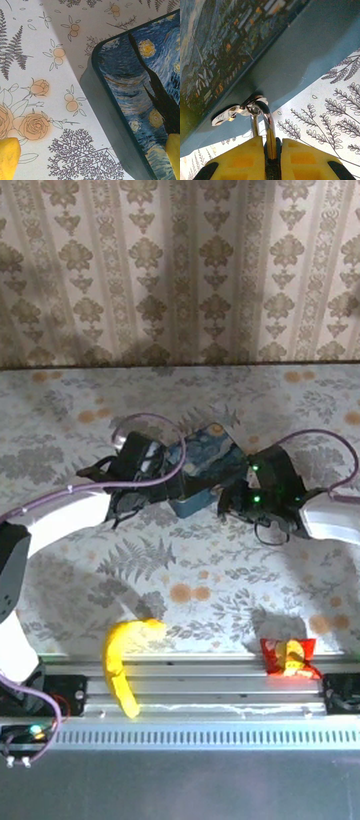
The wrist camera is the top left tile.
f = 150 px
<question>To center the tin box located at (148, 93) on the gripper's axis, what sideways and vertical motion is required in centimetres? Answer in a sentence.</question>
<answer>For a straight-on approach to the tin box located at (148, 93), shift the end effector 3.7 centimetres right and 2.8 centimetres up.</answer>
<question>What forward advance puts the fingertips level with the tin box located at (148, 93) in centimetres? Answer in a sentence.</question>
<answer>Along the gripper's pointing direction, the tin box located at (148, 93) lies ahead of the fingertips by 1.6 centimetres.</answer>
